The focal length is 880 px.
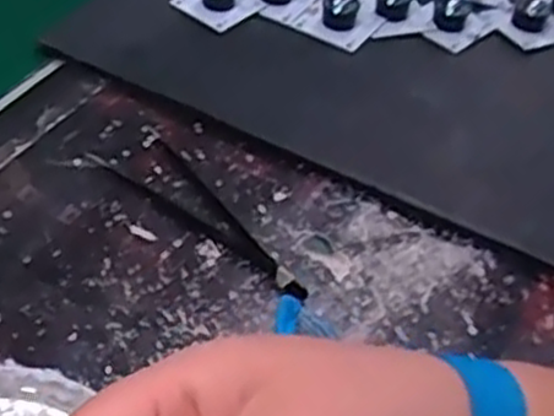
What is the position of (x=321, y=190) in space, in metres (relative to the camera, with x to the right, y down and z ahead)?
(0.022, -0.008, 0.440)

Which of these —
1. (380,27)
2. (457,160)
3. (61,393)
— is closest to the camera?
(61,393)

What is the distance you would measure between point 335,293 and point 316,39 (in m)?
0.197

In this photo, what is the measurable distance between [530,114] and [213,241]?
0.686 feet

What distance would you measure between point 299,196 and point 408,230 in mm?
55

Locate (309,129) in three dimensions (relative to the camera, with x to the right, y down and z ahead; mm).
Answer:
(17, -41, 463)

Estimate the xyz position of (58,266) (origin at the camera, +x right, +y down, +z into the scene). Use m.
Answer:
(-0.097, 0.026, 0.383)

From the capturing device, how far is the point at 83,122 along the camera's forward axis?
45.8 centimetres

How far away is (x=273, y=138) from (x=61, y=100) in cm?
11.7

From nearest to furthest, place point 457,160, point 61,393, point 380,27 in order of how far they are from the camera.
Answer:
point 61,393
point 457,160
point 380,27

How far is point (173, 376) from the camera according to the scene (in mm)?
220

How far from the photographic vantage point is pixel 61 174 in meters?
0.427

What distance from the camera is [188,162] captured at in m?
0.446

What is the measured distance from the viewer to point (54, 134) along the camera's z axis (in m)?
0.448

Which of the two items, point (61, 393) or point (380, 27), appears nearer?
point (61, 393)

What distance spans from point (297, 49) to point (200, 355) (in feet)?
1.082

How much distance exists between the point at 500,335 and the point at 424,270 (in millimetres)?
45

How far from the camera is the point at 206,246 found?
40.5cm

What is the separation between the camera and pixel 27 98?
467mm

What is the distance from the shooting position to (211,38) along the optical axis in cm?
52.6

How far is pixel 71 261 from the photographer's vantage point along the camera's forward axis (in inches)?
15.19

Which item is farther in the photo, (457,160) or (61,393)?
(457,160)

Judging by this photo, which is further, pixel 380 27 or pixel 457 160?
pixel 380 27
